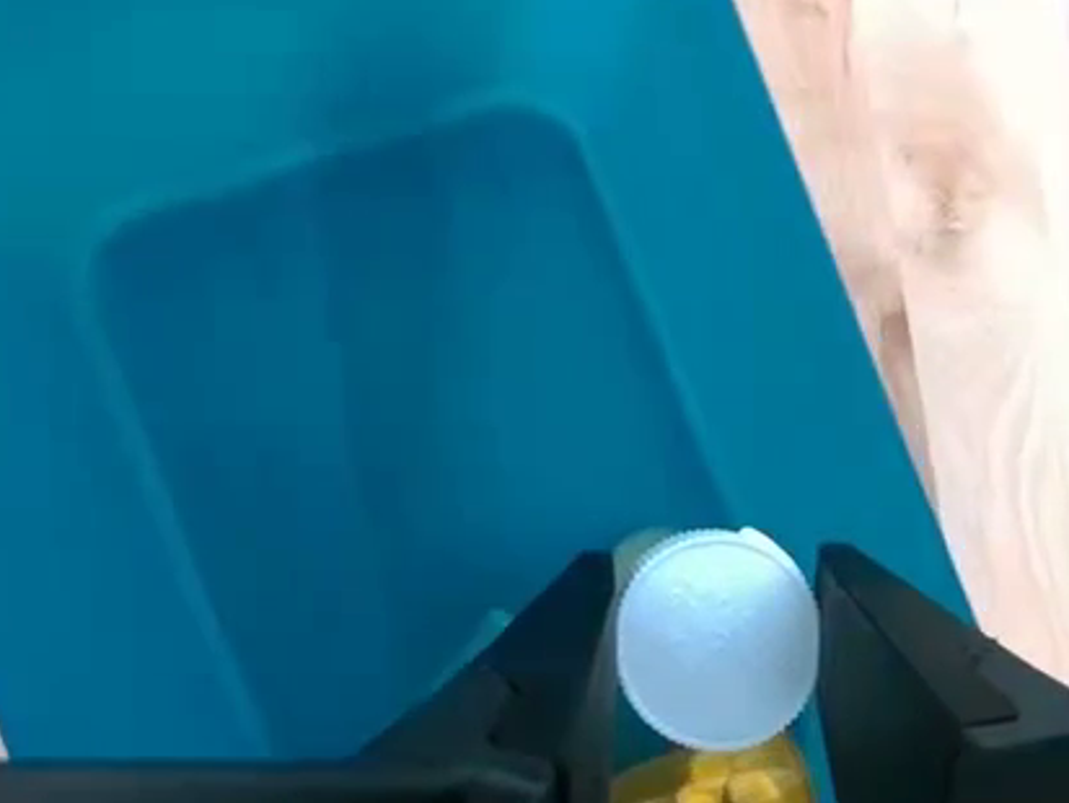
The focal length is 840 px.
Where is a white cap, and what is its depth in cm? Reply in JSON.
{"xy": [718, 612], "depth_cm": 10.3}
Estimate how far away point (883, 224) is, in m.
0.212
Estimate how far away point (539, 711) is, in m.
0.066
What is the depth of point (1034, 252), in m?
0.222
